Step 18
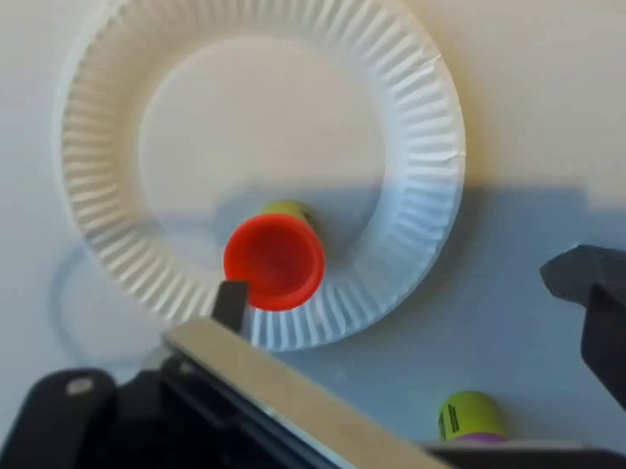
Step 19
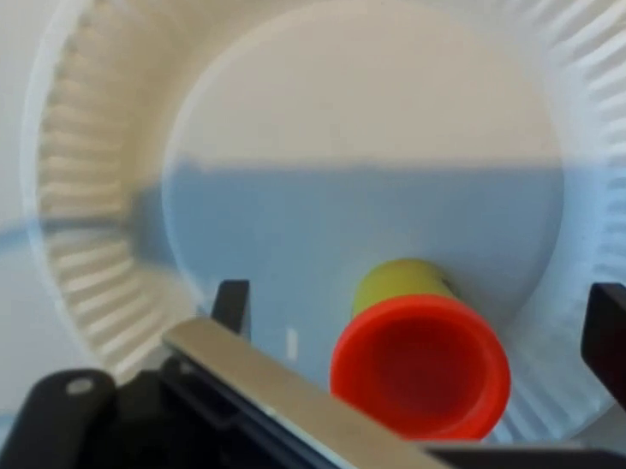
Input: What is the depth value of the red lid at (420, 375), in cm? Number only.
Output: 18
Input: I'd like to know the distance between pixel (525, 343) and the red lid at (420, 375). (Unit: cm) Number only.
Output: 6
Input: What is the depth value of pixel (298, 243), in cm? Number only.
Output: 23
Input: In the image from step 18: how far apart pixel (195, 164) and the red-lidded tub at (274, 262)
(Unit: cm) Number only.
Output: 8
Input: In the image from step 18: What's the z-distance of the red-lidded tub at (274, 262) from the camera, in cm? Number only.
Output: 32
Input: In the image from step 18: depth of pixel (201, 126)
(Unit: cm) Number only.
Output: 35
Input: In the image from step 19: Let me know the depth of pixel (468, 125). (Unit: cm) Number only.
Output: 21
